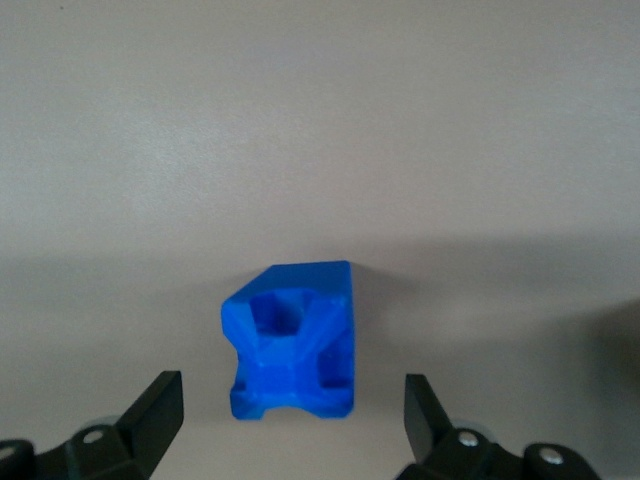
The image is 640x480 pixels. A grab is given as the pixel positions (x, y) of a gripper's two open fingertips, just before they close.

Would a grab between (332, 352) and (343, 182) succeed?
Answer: No

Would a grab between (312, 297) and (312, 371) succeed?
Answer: No

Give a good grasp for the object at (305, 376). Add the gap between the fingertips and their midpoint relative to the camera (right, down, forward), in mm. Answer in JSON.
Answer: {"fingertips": [[214, 334], [382, 336]], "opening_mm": 67, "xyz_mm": [-11, 37, 152]}

